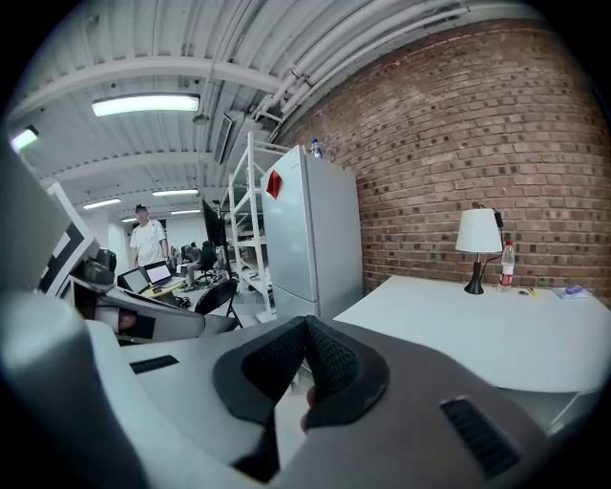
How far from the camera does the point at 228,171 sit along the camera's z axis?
10.851ft

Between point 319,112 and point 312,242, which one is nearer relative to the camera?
point 312,242

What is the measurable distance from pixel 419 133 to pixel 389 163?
29.3 cm

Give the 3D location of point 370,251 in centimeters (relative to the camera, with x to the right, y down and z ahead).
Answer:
(49.6, 5.5, 105.6)

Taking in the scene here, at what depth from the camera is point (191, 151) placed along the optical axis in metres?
2.094

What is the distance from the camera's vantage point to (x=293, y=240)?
2.590 ft

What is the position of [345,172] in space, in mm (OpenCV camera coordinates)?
(268, -501, 921)

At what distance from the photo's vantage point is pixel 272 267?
104.7 cm

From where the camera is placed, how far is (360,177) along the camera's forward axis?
40.81 inches

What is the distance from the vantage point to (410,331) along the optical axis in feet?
1.120

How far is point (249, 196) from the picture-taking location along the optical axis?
110.8 cm

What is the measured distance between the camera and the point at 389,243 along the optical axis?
3.058ft

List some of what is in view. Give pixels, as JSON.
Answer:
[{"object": "desk", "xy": [477, 329]}]

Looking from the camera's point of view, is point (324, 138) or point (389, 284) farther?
point (324, 138)

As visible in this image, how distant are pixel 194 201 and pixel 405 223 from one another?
573.9cm

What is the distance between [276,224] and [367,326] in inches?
29.40

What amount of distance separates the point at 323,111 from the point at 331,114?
155mm
